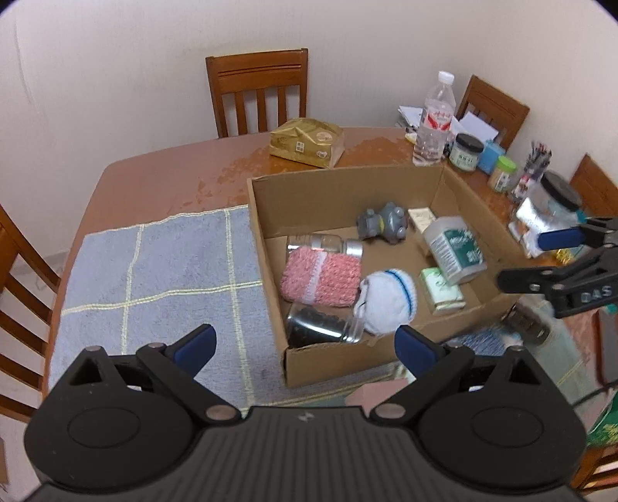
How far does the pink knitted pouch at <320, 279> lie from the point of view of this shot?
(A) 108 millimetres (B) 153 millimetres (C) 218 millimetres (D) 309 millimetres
D

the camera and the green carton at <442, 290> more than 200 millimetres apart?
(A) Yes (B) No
A

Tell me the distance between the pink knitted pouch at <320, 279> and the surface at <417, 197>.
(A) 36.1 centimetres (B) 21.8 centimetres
B

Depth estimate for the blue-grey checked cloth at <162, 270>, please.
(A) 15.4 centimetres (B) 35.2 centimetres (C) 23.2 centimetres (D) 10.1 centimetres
B

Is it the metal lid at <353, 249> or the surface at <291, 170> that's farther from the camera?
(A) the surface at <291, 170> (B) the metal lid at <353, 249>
A

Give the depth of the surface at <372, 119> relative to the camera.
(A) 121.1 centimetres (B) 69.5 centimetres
A

